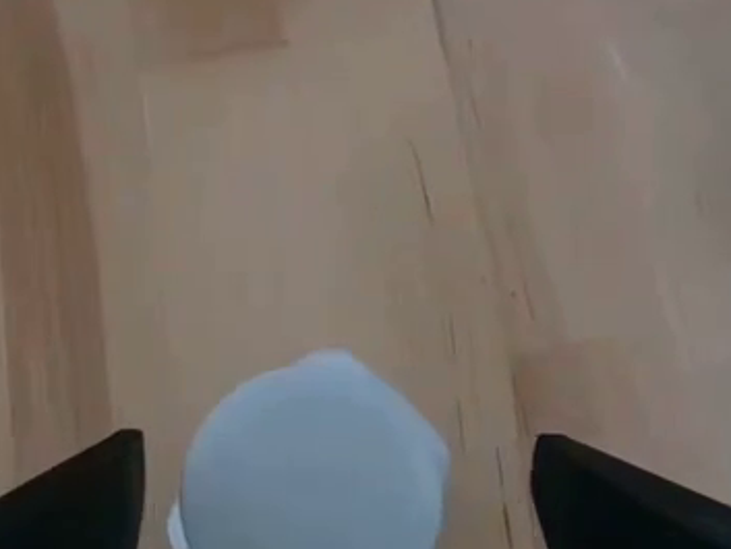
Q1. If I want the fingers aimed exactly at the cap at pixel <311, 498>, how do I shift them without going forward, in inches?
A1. 0.3 inches left, then 0.1 inches down

